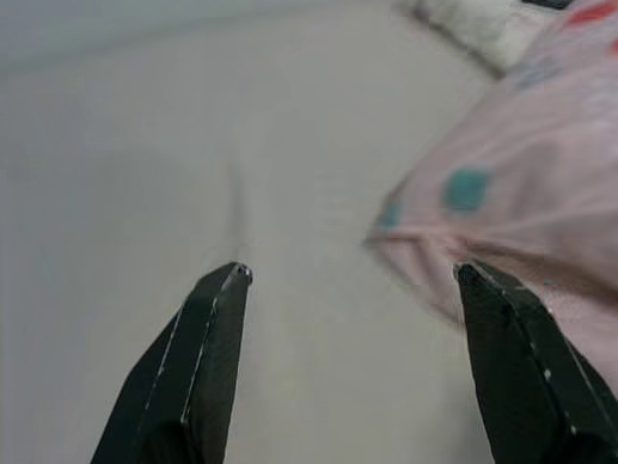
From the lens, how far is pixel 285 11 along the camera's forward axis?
2.813ft

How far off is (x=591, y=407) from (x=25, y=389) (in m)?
0.494

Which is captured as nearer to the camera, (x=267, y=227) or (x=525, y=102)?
(x=525, y=102)

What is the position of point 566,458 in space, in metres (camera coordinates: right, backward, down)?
(0.037, -0.068, 0.032)

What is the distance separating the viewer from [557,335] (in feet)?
0.256

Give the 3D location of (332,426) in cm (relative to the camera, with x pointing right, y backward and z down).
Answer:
(1.9, -38.1, 15.2)

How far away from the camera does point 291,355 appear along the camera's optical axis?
42.0 centimetres

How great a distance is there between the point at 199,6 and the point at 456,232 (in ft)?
2.094

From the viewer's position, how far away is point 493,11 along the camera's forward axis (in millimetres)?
720

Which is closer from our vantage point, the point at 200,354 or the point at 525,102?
the point at 200,354

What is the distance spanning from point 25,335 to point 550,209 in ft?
1.635

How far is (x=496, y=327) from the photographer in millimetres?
90

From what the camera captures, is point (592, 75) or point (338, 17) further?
point (338, 17)

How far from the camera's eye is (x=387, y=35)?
2.588 feet

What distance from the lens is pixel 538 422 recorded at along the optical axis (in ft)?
0.238

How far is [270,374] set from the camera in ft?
1.350

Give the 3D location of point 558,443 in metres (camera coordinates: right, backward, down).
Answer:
(0.035, -0.067, 0.030)

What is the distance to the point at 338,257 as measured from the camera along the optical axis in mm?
477

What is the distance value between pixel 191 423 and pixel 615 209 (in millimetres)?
394

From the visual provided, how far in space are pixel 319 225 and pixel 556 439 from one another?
17.38 inches

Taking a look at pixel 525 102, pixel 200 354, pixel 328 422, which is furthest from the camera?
pixel 525 102

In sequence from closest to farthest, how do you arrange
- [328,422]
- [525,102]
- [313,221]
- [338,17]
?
[328,422], [525,102], [313,221], [338,17]

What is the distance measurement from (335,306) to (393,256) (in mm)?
72
